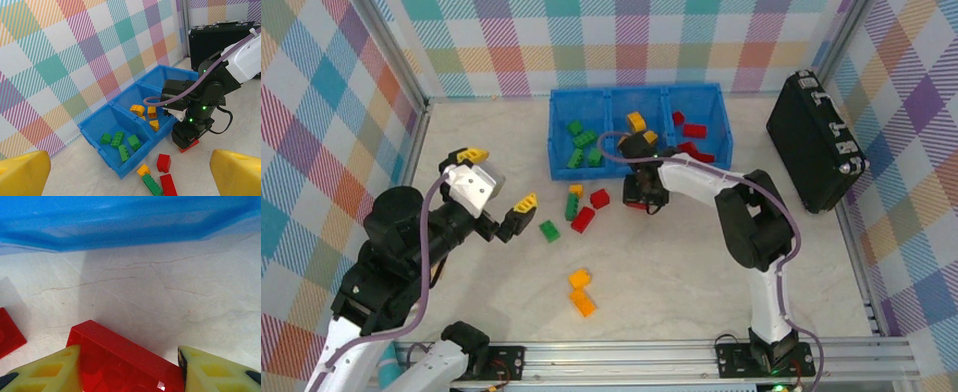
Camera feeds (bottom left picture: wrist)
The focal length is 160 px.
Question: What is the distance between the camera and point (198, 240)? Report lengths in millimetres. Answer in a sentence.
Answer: Point (198, 240) lies at roughly 93 mm from the camera.

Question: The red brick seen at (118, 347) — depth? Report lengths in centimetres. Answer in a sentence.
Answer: The camera sees the red brick seen at (118, 347) at a depth of 8.7 cm.

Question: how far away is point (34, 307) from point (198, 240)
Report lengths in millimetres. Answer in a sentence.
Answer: Point (34, 307) lies at a distance from point (198, 240) of about 117 mm.

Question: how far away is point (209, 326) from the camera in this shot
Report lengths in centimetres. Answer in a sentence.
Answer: Point (209, 326) has a depth from the camera of 10.1 cm.

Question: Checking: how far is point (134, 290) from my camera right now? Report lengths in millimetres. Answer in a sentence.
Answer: The depth of point (134, 290) is 103 mm.

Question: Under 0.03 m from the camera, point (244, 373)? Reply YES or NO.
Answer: NO.

